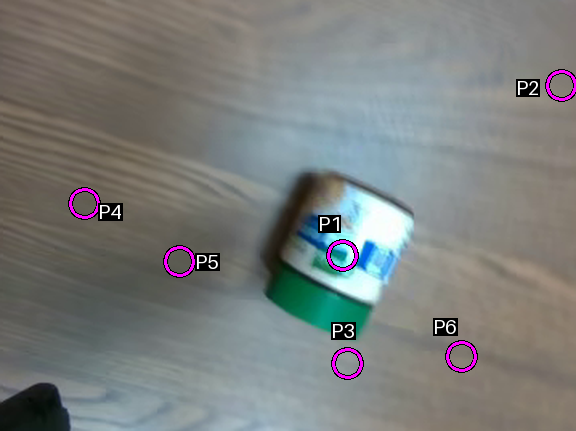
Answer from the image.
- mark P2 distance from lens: 14.4 in.
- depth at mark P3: 14.4 in.
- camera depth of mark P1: 11.4 in.
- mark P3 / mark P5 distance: 5.4 in.
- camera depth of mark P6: 14.8 in.
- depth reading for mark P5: 13.6 in.
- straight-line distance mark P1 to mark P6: 6.1 in.
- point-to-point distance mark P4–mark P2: 13.3 in.
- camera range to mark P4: 13.2 in.
